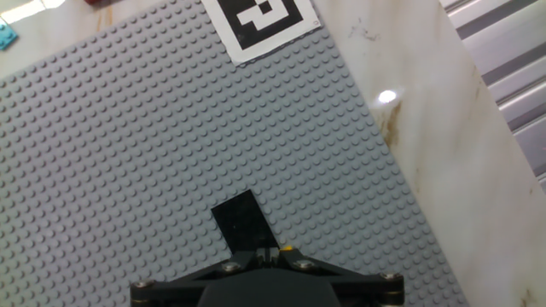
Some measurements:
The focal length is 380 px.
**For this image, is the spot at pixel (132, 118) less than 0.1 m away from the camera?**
No

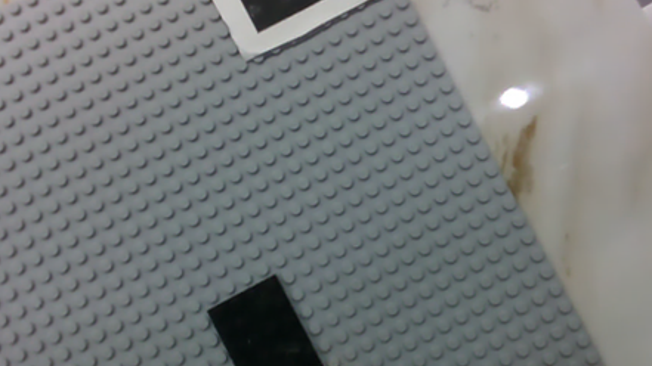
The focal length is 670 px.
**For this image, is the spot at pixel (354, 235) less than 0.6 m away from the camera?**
Yes

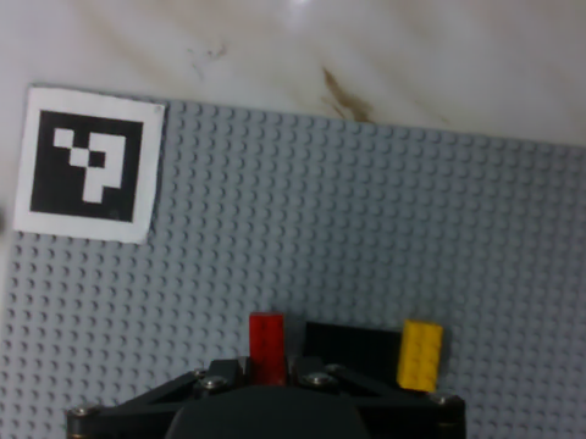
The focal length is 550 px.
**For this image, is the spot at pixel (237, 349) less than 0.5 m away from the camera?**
Yes

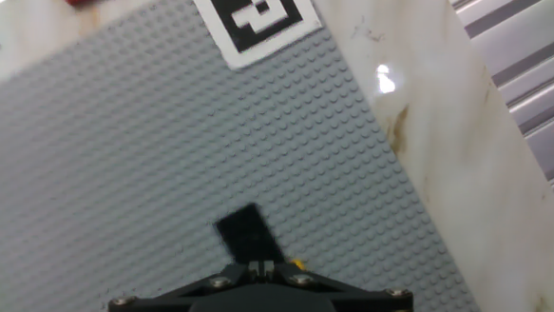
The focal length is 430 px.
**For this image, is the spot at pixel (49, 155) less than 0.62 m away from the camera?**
Yes

